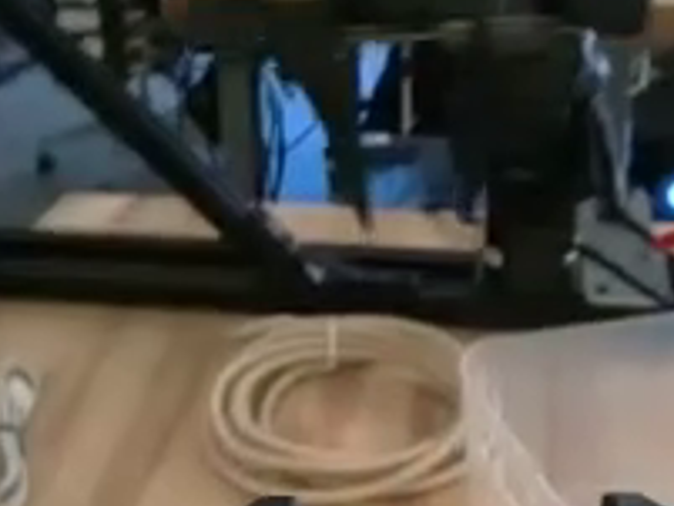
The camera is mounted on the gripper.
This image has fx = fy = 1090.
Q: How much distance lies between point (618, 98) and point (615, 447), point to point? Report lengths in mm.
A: About 219 mm.
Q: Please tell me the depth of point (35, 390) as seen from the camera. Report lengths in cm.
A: About 58.4 cm.
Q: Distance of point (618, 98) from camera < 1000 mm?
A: Yes.
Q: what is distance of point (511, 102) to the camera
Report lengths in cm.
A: About 57.8 cm.
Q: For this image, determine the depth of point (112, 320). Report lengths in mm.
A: About 667 mm.
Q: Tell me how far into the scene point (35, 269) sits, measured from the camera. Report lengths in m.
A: About 0.696 m.
